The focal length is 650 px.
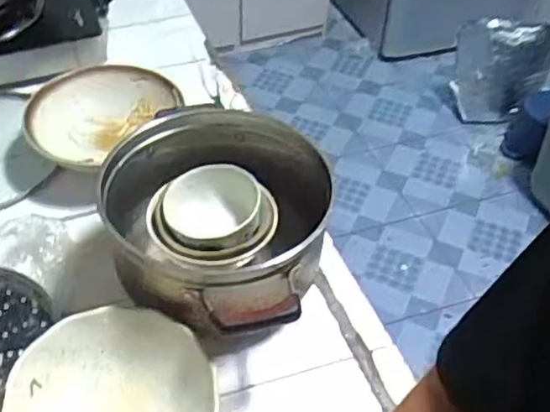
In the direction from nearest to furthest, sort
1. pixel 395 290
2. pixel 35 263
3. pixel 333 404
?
pixel 333 404 < pixel 35 263 < pixel 395 290

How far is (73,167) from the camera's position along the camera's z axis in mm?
816

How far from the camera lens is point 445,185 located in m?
1.92

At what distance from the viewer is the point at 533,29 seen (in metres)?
1.97

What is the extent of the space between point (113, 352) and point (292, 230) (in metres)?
0.37

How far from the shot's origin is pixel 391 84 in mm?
2244

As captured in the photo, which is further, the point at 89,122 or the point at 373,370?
the point at 89,122

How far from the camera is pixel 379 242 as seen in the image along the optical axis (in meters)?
1.73

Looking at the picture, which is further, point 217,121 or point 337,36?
point 337,36

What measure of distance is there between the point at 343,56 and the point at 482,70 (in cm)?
55.0

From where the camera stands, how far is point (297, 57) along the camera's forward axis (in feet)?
7.63

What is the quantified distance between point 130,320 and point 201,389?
0.315 feet

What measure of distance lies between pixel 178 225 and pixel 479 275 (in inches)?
44.50

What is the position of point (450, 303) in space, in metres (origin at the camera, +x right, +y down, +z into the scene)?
(0.421, 0.235, 1.620)

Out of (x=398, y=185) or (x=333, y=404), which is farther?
(x=398, y=185)

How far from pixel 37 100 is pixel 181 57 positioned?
0.44 meters

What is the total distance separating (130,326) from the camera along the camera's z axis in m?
0.62

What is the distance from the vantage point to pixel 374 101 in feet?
7.10

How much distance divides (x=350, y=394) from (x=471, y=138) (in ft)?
5.04

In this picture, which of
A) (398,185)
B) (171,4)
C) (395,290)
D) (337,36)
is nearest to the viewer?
(171,4)

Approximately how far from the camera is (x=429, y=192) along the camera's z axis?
1.90 m

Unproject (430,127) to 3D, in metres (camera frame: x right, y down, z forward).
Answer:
(0.483, -0.246, 2.104)

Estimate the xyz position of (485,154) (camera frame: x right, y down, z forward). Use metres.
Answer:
(0.623, -0.152, 2.016)
